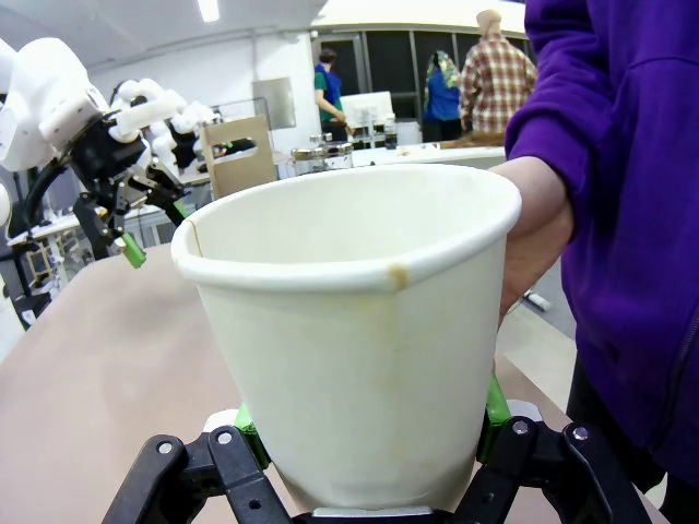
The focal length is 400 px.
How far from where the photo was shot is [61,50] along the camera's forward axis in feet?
1.144

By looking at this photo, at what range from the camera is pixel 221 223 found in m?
0.110

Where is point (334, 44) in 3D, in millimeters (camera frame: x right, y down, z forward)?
(-235, -3568, 5568)

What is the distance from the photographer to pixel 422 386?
0.074 meters

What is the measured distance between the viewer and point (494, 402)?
11.1 cm

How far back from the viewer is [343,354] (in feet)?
0.222

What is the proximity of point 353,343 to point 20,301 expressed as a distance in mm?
2545

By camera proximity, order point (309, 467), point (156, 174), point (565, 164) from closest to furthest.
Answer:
point (309, 467)
point (565, 164)
point (156, 174)

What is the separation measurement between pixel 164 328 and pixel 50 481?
0.252 meters

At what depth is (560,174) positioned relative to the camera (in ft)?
0.676

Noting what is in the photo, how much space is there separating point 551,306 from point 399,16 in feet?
17.807

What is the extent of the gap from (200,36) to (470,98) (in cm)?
472.1

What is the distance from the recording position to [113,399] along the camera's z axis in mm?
325

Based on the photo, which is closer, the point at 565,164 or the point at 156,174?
the point at 565,164

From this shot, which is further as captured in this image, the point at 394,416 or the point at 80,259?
the point at 80,259

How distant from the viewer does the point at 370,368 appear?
6.9cm

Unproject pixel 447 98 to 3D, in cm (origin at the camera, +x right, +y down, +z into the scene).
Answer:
(108.4, -191.2, 405.5)

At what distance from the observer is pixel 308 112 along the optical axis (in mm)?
5859

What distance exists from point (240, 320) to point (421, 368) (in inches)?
1.35

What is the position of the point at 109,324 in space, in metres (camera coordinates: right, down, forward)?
(-0.329, 0.074, 0.474)

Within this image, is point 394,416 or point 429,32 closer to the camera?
point 394,416

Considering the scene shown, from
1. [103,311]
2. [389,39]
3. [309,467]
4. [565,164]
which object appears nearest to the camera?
[309,467]

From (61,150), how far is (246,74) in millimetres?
5971
